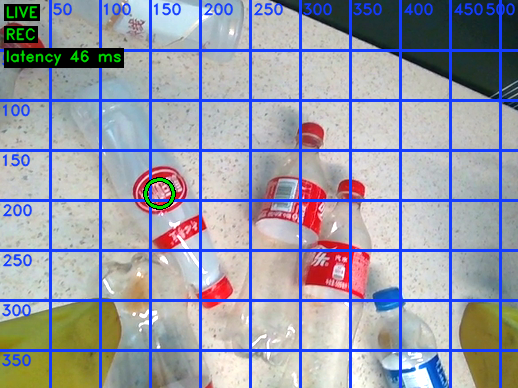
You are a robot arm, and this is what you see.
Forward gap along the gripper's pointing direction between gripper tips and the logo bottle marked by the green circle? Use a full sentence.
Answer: The approach depth from the fingertips to the logo bottle marked by the green circle is about 6.8in.
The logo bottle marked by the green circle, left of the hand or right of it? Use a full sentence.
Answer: From the hand's current position, the logo bottle marked by the green circle is to the left.
